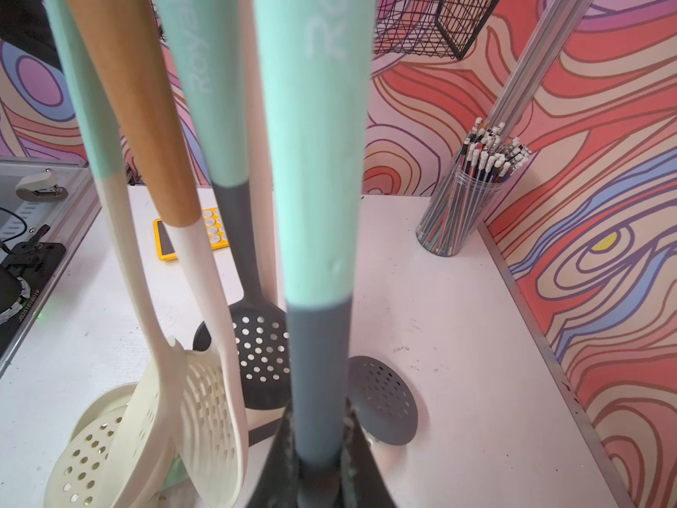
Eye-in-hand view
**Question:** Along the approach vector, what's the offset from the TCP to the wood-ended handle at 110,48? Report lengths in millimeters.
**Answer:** 28

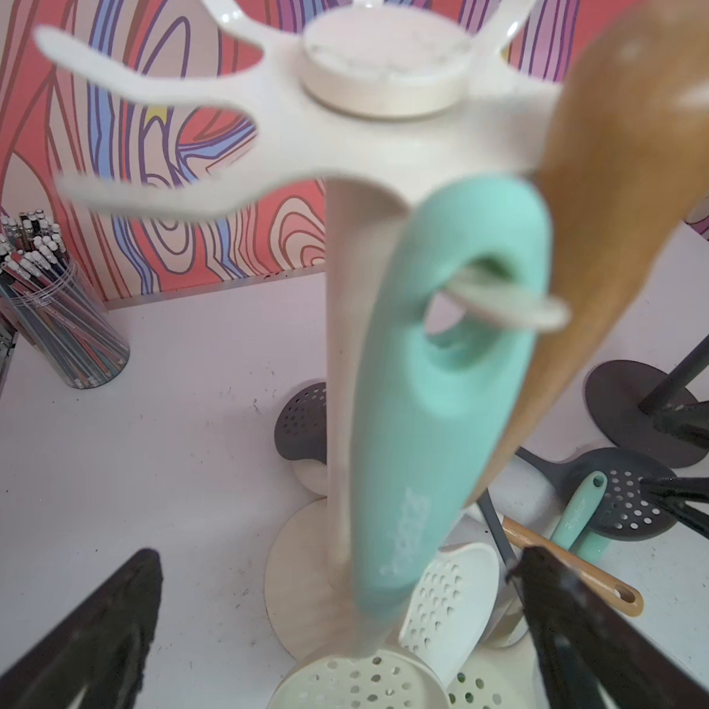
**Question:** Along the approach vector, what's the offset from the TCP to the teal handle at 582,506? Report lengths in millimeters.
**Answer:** 215

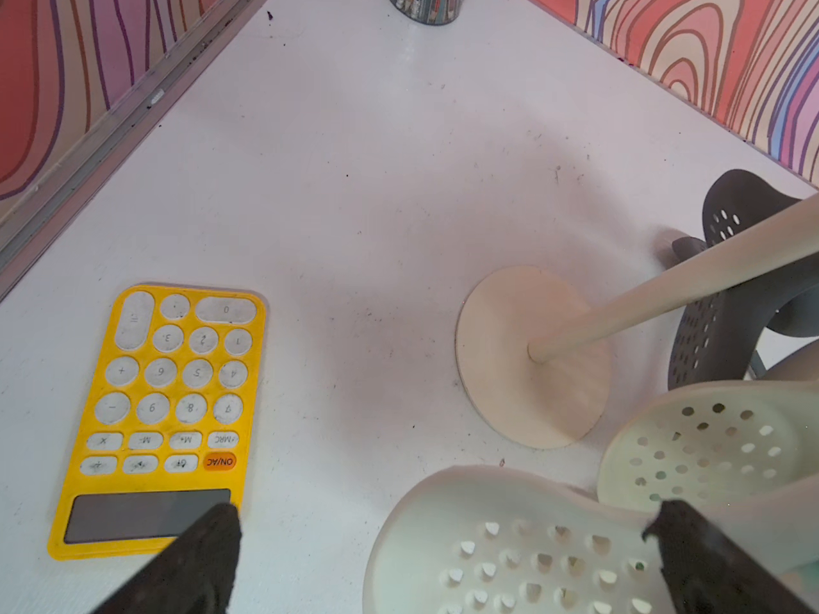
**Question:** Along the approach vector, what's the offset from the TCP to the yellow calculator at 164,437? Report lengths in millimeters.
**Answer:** 117

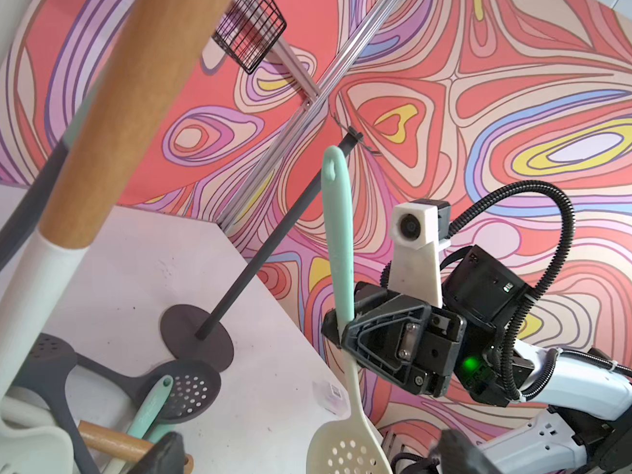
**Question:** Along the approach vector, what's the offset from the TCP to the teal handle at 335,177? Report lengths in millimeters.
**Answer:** 128

